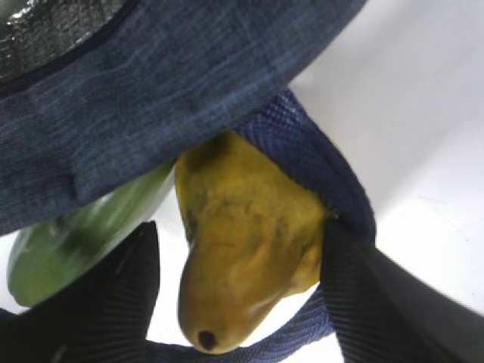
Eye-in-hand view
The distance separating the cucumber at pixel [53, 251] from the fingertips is 6 cm.
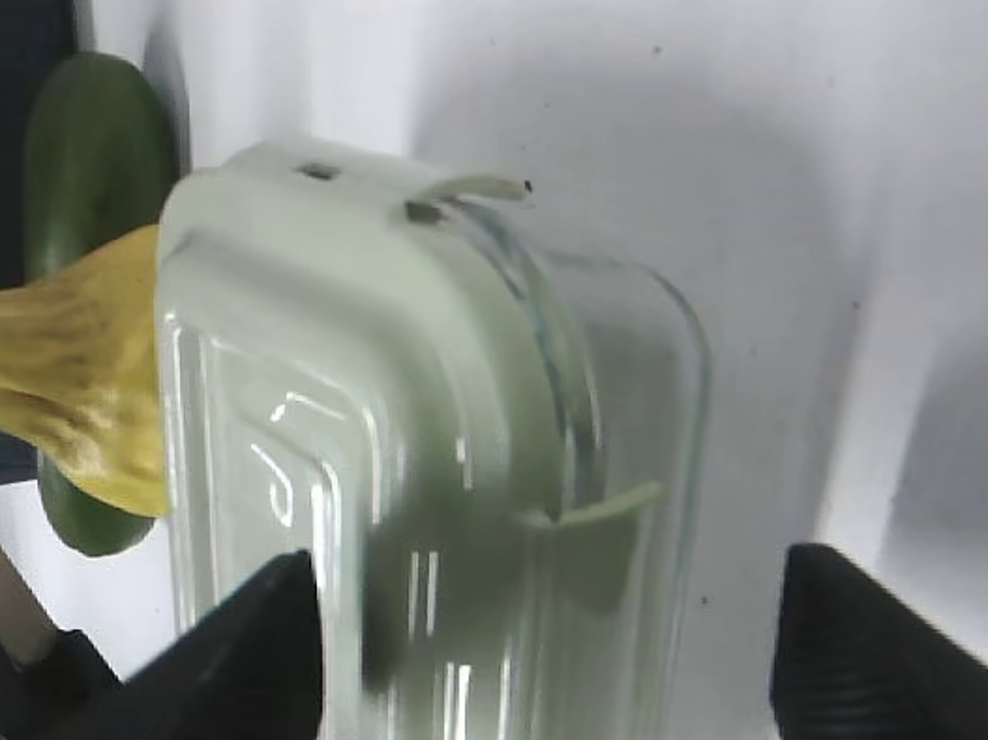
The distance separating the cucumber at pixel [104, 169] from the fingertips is 22 cm.
